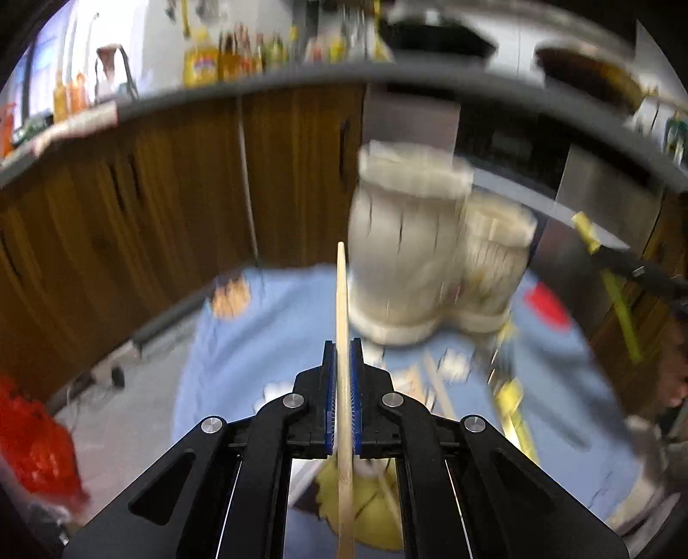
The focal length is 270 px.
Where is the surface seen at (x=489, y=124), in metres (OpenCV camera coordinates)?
(0.236, -0.259, 0.326)

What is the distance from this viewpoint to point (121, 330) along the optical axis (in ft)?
2.10

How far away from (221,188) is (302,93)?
429 millimetres

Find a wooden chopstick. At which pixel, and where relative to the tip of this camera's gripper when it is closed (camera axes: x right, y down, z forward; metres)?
[343,301], offset (0.000, -0.025, 0.012)

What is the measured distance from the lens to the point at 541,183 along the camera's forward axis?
0.32 m

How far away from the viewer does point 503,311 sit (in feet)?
0.81

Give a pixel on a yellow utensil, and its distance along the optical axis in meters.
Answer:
[514, 409], 0.174 meters

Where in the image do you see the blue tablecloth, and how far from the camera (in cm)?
[267,336], 23.5 cm

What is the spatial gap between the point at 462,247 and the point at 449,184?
55 mm

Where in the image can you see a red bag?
(35, 447)

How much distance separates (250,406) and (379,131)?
19.90 inches

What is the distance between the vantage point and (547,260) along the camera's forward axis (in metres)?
0.36

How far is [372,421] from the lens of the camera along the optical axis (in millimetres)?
73

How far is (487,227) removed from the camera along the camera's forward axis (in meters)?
0.18

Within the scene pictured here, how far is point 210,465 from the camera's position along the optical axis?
49mm

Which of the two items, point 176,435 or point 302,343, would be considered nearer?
point 176,435

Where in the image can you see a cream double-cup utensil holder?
(413, 258)

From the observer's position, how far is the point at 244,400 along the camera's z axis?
0.609 ft

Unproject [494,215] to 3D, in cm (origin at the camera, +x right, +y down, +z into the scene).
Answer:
(15.2, -6.9, 23.1)

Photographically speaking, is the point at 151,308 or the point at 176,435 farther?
the point at 151,308

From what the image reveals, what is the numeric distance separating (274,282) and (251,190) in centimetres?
68.6

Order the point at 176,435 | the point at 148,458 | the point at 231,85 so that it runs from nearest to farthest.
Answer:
the point at 176,435
the point at 148,458
the point at 231,85
